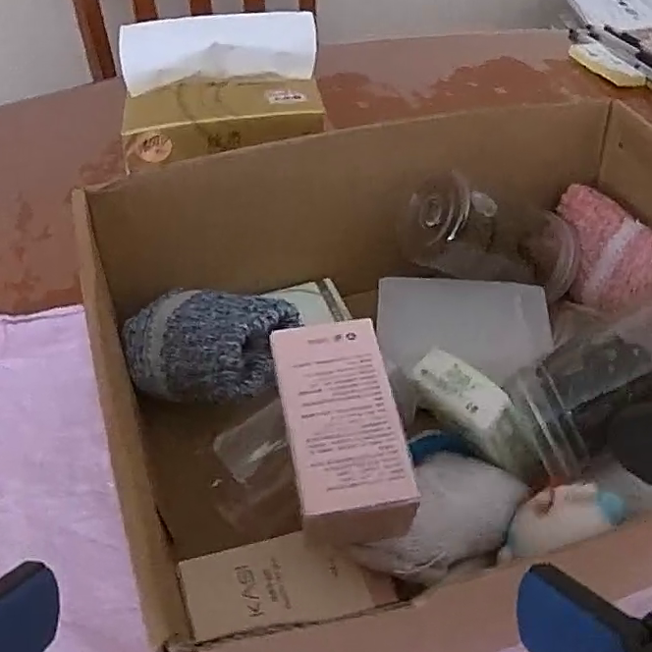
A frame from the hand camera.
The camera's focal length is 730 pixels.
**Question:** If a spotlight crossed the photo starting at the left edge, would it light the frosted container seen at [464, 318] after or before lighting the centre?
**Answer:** after

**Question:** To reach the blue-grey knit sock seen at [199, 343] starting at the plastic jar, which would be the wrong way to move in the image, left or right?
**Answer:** right

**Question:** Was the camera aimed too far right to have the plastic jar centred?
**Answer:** no

